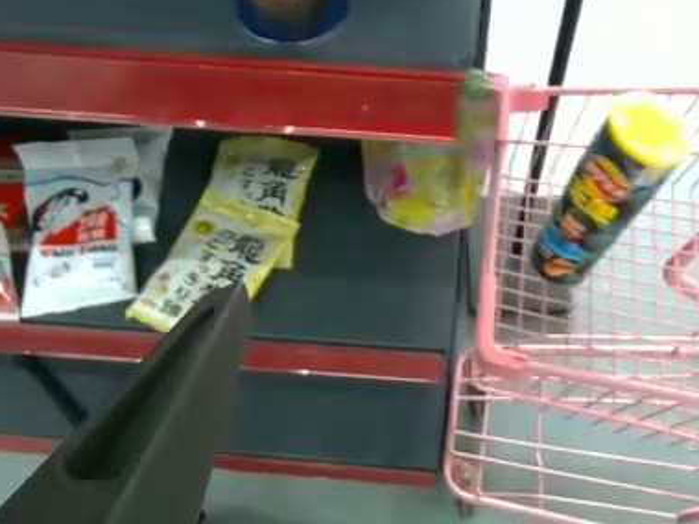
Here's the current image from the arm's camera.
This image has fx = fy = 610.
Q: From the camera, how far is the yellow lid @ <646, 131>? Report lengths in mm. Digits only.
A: 466
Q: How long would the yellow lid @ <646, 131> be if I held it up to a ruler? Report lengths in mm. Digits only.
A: 68
